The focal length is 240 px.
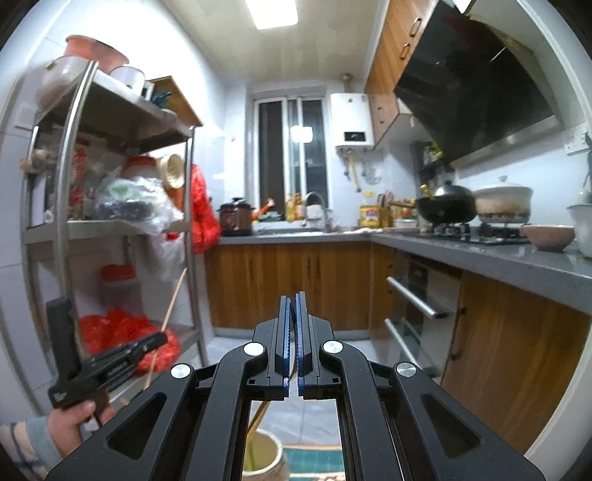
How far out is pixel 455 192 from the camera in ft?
2.740

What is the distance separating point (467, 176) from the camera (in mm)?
1106

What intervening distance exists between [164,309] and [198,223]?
22.30 inches

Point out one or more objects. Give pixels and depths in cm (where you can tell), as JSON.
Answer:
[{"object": "cream jar", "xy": [265, 460]}, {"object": "patterned teal cloth", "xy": [313, 458]}, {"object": "steel shelf rack", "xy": [61, 207]}, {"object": "grey counter", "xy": [485, 255], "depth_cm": 34.1}]

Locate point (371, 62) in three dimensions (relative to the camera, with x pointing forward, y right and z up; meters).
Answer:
(1.497, 0.634, 1.498)

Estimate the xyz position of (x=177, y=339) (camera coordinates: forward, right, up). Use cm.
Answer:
(73.0, -43.3, -36.0)

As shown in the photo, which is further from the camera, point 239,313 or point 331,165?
point 331,165

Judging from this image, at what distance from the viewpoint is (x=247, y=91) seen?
2.006m

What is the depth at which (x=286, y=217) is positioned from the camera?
220.1cm

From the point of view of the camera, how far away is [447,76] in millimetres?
702

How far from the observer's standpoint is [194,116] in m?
0.862

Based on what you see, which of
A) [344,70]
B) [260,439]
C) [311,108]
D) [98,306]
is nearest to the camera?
[260,439]

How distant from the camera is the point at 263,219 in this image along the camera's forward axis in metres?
2.208

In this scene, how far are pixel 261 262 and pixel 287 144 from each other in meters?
1.285

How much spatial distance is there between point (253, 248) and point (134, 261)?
2.748 feet

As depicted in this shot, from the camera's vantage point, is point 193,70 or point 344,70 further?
point 344,70

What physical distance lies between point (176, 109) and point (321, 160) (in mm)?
1650

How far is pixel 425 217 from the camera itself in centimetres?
101.6
